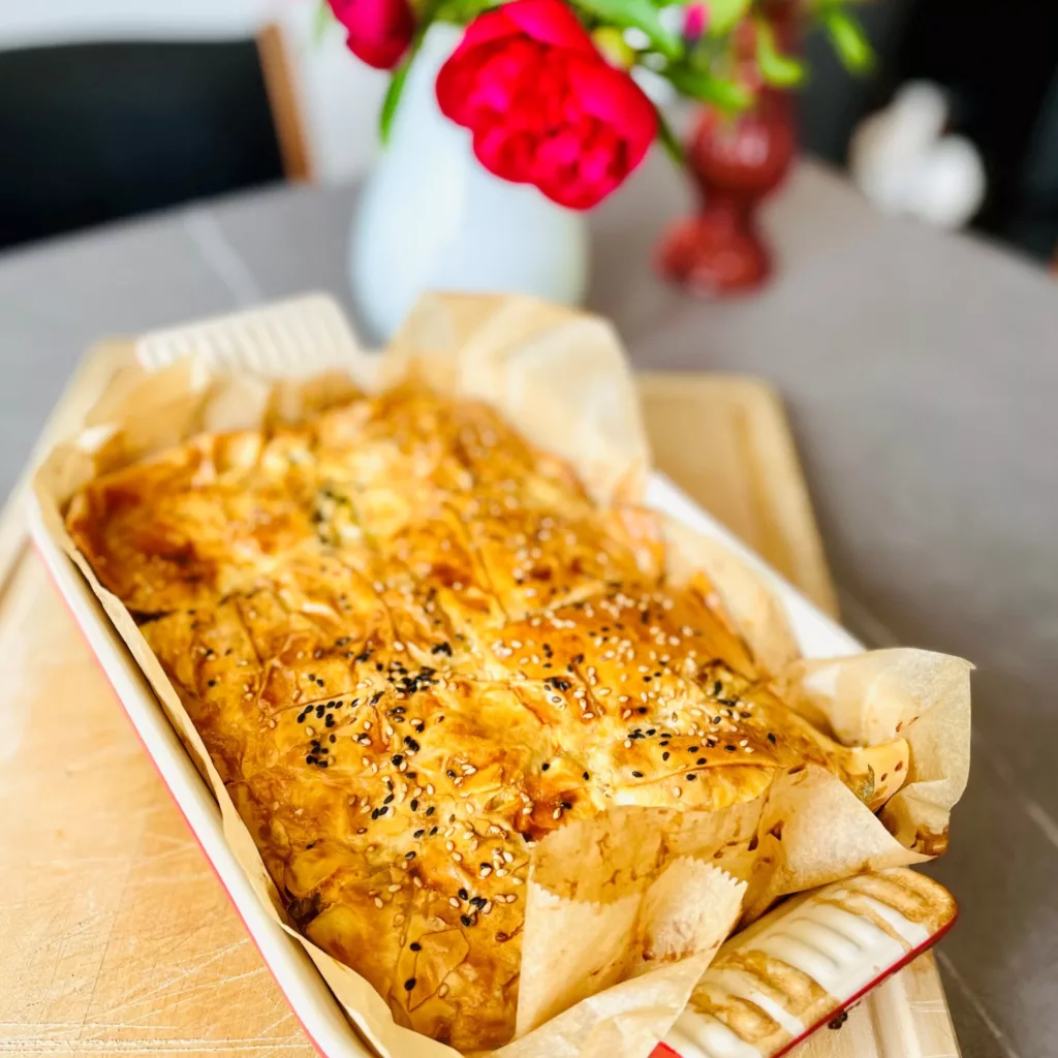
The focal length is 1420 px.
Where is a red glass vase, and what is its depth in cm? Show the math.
Position in the image: (730, 198)
Endpoints: (698, 296), (766, 90)
Apparent size = √((766 − 698)² + (296 − 90)²) = 217 px
Actual size ≈ 14.5 cm
Distance = focal length × actual size / apparent size = 1420 × 14.5 / 217 = 94.9 cm
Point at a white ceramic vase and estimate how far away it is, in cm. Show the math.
Position in the image: (453, 217)
Endpoints: (392, 128), (565, 304)
Apparent size = √((565 − 392)² + (304 − 128)²) = 247 px
Actual size ≈ 14.1 cm
Distance = focal length × actual size / apparent size = 1420 × 14.1 / 247 = 81.1 cm
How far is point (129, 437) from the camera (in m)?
0.715
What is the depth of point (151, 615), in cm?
65.4
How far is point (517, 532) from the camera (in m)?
0.699
